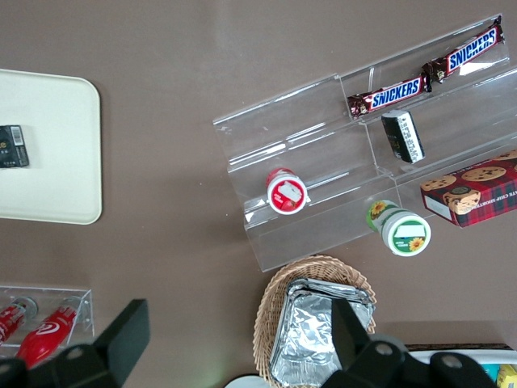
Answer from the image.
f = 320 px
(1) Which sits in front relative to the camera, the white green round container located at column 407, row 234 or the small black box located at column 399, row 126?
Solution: the white green round container
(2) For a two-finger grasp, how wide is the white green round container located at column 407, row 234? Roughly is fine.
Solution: 5 cm
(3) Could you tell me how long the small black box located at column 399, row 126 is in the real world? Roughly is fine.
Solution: 8 cm
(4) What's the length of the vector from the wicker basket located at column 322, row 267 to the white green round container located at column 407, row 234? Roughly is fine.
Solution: 26 cm
